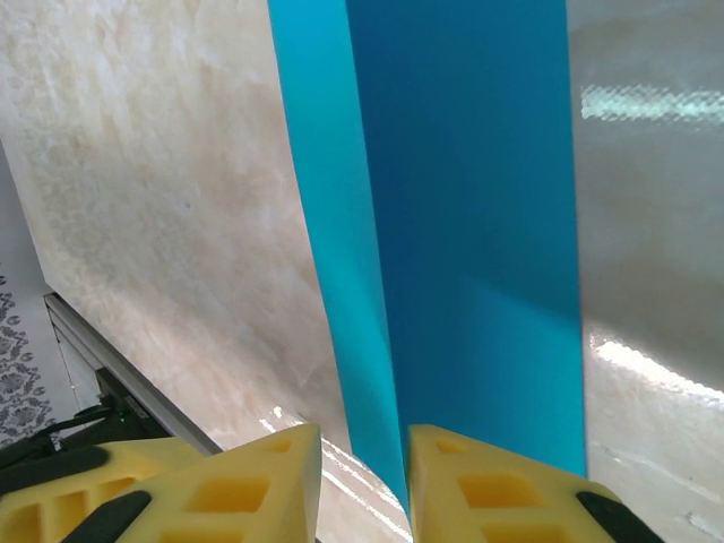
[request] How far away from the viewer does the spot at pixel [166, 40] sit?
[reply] 19.9 centimeters
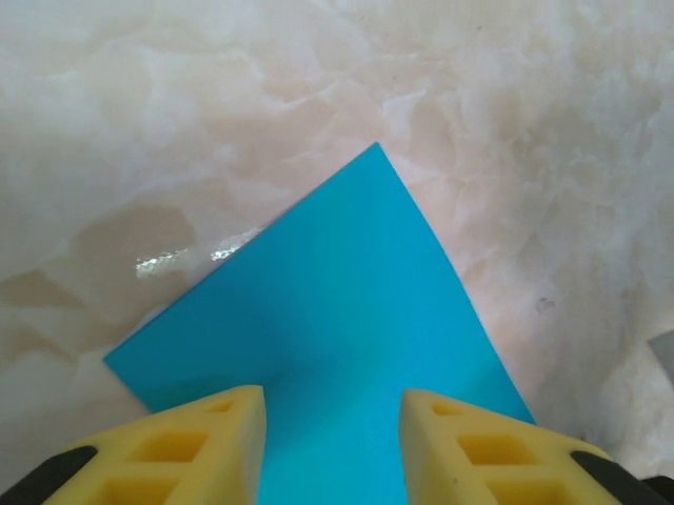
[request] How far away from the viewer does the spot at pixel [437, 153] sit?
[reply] 14.2 centimeters
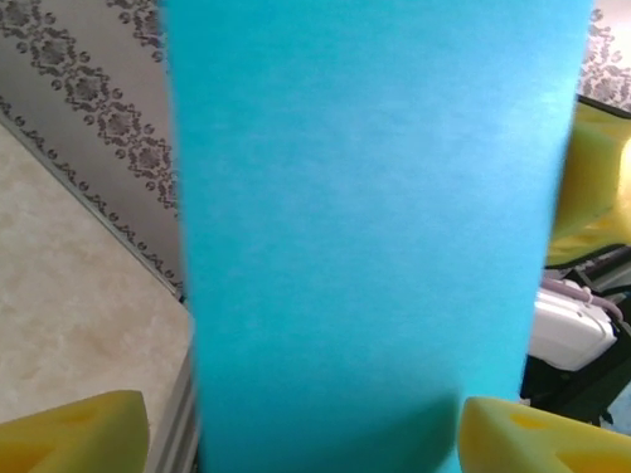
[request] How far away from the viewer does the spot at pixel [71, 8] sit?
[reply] 59.4 centimeters
